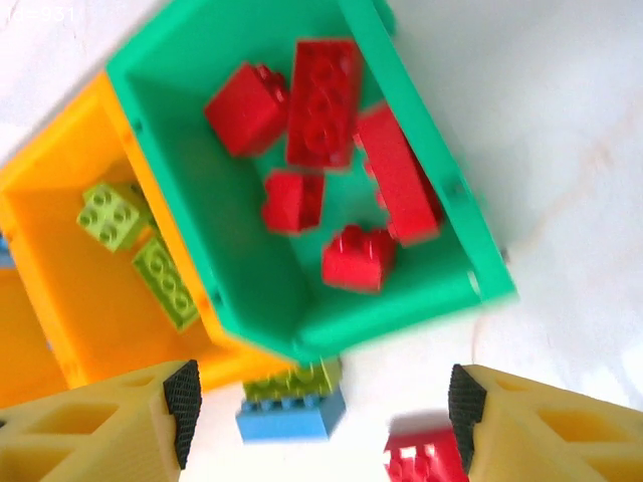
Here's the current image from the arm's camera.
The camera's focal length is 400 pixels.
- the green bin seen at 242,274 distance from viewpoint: 19.4 cm
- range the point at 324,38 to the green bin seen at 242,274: 12.8 cm
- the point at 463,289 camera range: 17.2 cm
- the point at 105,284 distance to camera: 26.5 cm
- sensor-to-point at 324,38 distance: 20.3 cm
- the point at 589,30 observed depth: 17.5 cm
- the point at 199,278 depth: 18.5 cm
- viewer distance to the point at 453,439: 22.0 cm
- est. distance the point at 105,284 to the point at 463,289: 22.7 cm
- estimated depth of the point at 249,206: 22.4 cm
